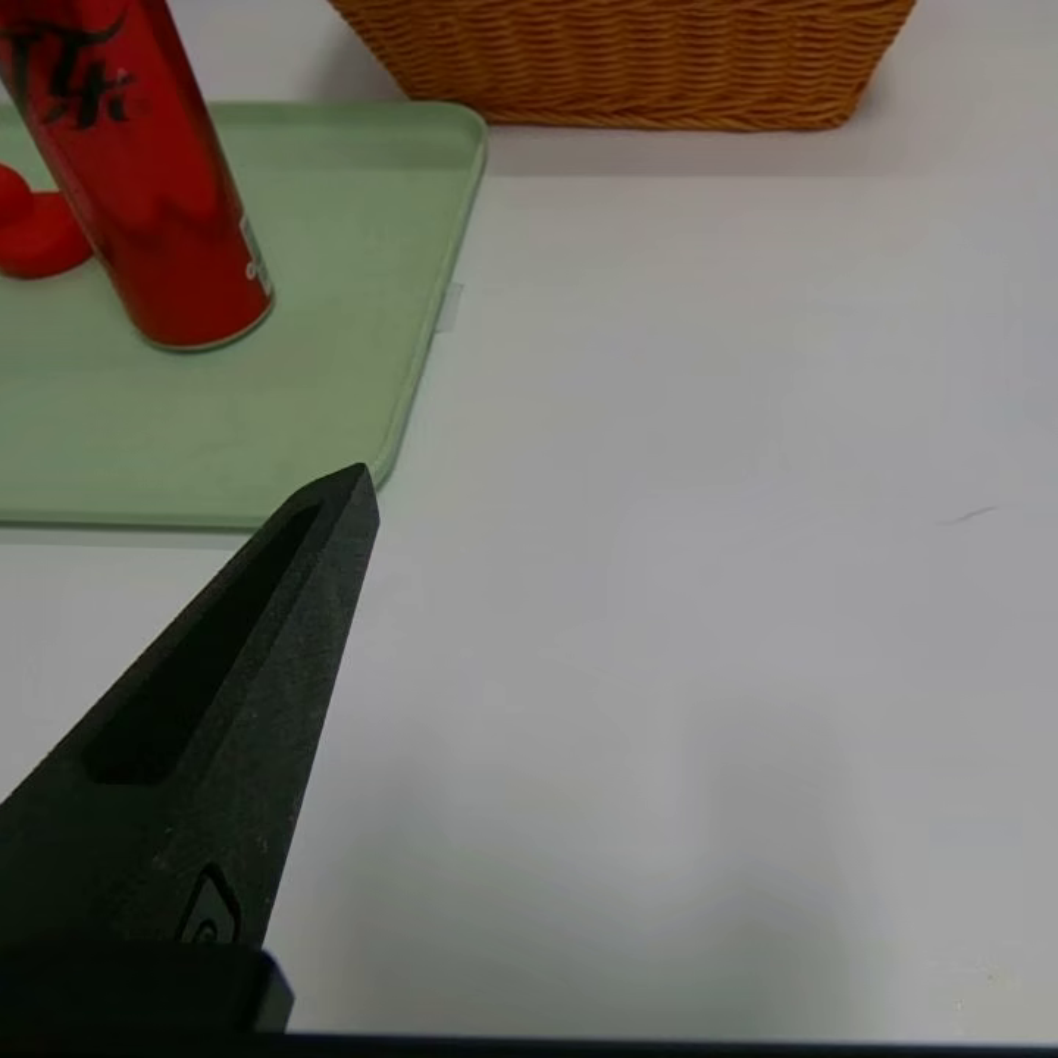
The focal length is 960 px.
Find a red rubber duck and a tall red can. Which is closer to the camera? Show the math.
Red rubber duck: pixel (30, 237), depth: about 39.6 cm
Tall red can: pixel (88, 56), depth: about 28.5 cm
Comparison: 28.5 < 39.6
Closer to the camera: tall red can
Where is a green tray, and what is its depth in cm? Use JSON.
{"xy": [94, 431], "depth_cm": 34.9}
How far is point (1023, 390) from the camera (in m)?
0.353
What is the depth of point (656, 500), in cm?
32.5
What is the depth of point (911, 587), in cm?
30.0
